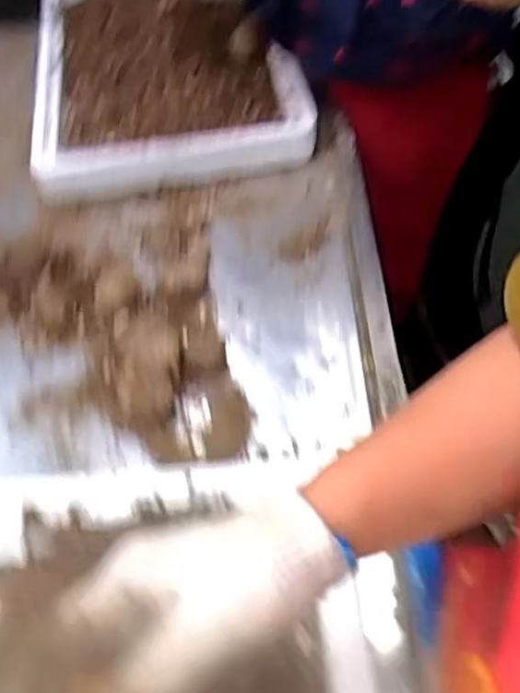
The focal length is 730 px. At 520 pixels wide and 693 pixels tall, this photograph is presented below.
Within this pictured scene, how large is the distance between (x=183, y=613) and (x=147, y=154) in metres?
0.522

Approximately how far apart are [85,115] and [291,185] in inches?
10.69

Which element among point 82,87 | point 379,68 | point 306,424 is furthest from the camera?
point 82,87

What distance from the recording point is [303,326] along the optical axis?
0.645 metres

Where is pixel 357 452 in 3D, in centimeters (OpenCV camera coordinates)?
(4.7, 5.1, 36.7)

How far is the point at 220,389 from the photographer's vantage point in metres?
0.606

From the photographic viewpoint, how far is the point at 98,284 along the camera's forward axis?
65.3 centimetres

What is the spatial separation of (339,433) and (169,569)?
26.7 centimetres

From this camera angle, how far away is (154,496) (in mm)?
503

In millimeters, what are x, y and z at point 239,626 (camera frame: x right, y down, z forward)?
(-9, 110, 305)

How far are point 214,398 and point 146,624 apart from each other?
0.301 m

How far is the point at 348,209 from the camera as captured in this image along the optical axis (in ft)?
2.264

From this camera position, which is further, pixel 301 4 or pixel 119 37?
pixel 119 37

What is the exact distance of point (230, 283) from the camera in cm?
67.3

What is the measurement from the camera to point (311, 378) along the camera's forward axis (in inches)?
23.79

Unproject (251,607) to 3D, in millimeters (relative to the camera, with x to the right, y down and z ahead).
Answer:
(-4, 105, 308)

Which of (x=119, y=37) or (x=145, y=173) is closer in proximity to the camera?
(x=145, y=173)

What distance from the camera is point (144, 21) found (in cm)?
83.7

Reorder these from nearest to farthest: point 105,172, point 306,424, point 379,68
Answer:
point 306,424
point 379,68
point 105,172

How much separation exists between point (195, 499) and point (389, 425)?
0.594 feet

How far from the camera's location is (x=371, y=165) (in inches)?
29.86

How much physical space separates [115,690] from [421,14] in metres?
0.528

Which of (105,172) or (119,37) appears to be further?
(119,37)
